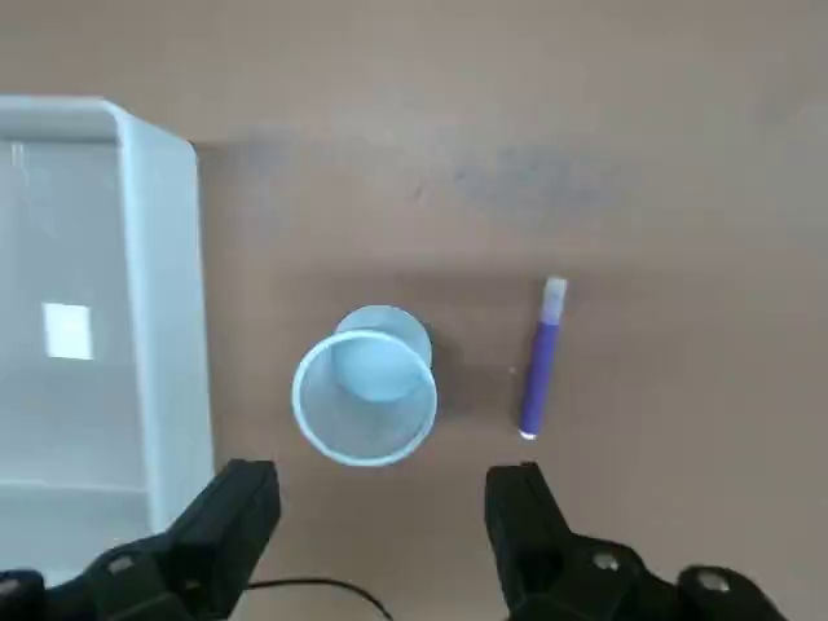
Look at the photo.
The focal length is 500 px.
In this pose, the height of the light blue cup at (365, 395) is 9.6 cm.
